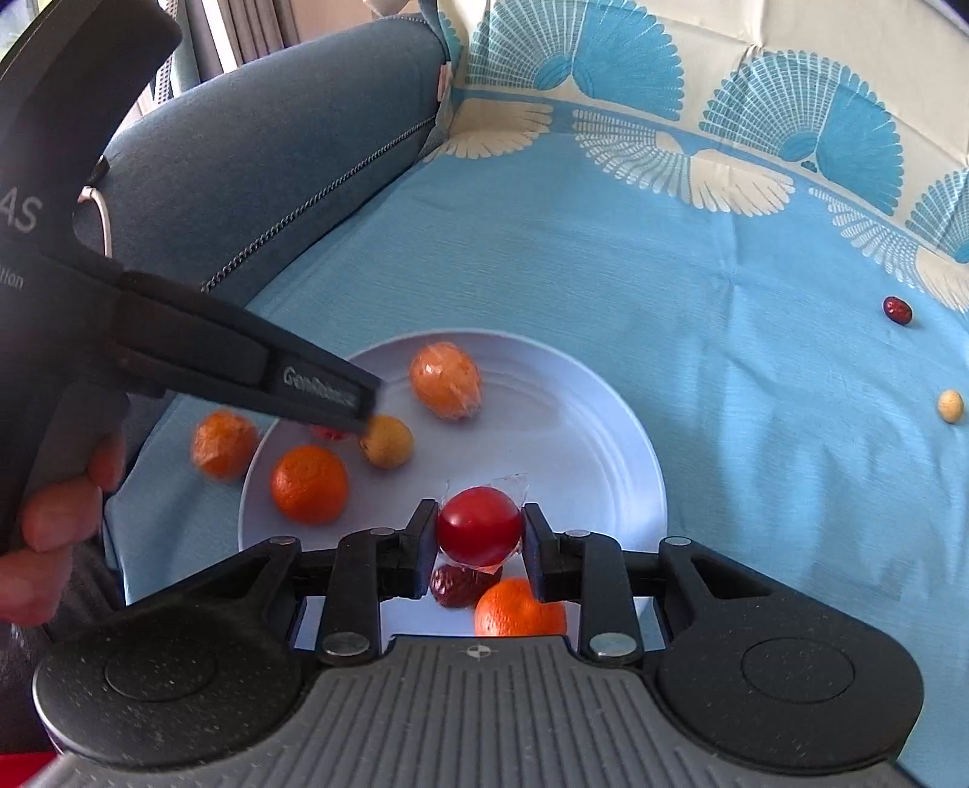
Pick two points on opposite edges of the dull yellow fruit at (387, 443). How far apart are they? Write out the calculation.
Real size ≈ 2.6 cm
Edges: (372, 466), (402, 421)
Size in the image = sqrt((402 - 372)^2 + (466 - 421)^2) = 54 px
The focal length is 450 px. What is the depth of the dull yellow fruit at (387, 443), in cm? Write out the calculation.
Distance from the camera = focal length * real size / size in the image = 450 * 2.6 / 54 = 21.7 cm
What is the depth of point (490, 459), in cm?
22.5
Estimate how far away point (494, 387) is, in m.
0.24
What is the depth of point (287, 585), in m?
0.08
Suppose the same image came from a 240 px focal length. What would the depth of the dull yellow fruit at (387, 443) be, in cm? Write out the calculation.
Distance from the camera = focal length * real size / size in the image = 240 * 2.6 / 54 = 11.6 cm
